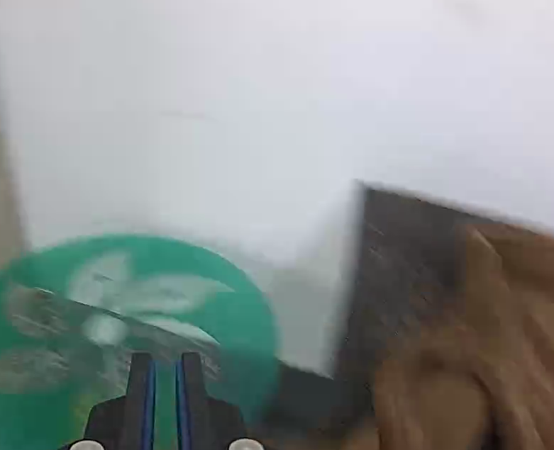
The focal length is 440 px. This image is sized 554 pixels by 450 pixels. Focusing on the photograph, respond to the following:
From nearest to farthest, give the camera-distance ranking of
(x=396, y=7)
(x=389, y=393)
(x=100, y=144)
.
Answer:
(x=389, y=393), (x=396, y=7), (x=100, y=144)

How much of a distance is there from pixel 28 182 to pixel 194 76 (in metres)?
0.404

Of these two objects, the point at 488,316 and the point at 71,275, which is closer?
the point at 488,316

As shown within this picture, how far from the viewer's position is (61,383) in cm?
41.0

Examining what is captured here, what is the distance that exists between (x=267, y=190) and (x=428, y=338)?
37.3 centimetres

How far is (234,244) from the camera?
0.691 metres

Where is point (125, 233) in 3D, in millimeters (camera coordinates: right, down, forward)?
(-263, 14, 724)

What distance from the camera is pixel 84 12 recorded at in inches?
21.41

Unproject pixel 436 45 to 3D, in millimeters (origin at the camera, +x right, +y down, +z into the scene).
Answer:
(209, -219, 484)

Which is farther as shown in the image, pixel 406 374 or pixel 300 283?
pixel 300 283

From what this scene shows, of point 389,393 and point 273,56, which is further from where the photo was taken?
point 273,56

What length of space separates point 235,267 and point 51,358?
296 millimetres

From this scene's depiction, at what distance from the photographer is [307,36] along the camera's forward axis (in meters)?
0.516

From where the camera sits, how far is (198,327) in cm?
52.7

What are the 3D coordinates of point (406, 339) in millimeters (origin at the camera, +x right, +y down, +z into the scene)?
(102, 83, 313)

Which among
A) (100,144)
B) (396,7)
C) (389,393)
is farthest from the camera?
(100,144)

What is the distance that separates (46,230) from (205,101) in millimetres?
437

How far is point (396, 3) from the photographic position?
47.1cm

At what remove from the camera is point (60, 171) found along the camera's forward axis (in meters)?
0.695

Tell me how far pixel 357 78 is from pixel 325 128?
8.2cm

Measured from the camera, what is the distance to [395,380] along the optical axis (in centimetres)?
27.3

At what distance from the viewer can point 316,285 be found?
2.277ft

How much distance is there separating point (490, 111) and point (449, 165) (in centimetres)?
9.5
